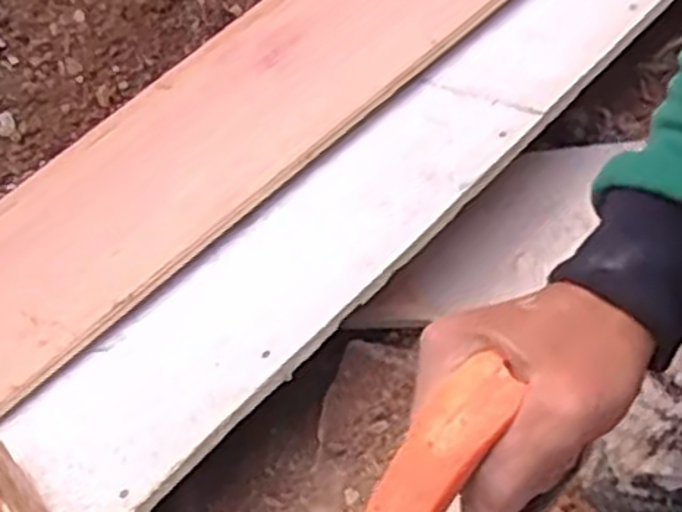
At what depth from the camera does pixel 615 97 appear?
0.890 meters

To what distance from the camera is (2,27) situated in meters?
0.981

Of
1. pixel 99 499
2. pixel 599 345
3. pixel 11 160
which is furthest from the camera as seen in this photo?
pixel 11 160

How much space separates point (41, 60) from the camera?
98.7 cm

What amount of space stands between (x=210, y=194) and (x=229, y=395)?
0.666 ft

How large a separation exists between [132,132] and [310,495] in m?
0.438

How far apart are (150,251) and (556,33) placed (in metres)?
0.411

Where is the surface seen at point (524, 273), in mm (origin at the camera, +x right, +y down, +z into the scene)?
(156, 15, 781)

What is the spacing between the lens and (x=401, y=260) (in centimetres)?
69.4

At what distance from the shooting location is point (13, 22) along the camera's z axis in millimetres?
986

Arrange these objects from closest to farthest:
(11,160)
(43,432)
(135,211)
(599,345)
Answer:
1. (599,345)
2. (43,432)
3. (135,211)
4. (11,160)

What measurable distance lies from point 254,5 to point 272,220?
15.64 inches

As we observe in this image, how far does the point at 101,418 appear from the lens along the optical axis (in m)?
0.662

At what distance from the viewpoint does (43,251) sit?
815 mm

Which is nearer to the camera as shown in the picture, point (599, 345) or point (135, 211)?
point (599, 345)

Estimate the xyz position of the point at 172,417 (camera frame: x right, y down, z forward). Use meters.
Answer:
(-0.123, 0.117, 0.643)

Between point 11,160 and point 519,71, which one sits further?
point 11,160

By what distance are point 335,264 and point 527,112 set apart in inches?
8.22

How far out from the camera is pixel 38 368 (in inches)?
27.48

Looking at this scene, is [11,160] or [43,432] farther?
[11,160]

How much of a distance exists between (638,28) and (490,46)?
0.127 metres

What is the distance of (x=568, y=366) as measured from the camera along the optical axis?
1.136 ft

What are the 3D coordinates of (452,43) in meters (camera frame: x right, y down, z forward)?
(0.101, -0.195, 0.834)
